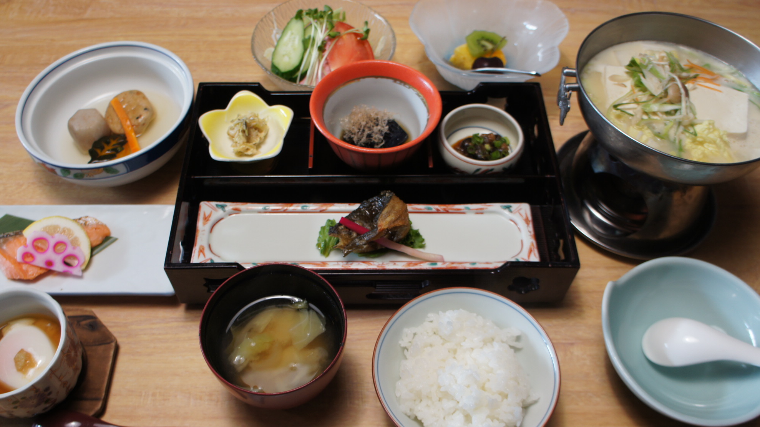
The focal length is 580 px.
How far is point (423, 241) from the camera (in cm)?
41.5
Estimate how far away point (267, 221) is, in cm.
42.4
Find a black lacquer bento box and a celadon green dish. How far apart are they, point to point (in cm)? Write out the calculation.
Black lacquer bento box: at (350, 185), depth: about 42.6 cm
Celadon green dish: at (709, 308), depth: about 38.7 cm
Offset in the image plane: about 25.4 cm
Depth offset = 42.6 - 38.7 = 3.9 cm
Total distance = sqrt(offset in the image plane^2 + depth offset^2) = sqrt(25.4^2 + 3.9^2) = 25.7 cm
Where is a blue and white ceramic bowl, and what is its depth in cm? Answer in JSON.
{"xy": [503, 318], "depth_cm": 36.1}
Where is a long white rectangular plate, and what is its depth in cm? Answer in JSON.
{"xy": [307, 219], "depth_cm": 42.6}
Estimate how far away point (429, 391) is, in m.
0.334
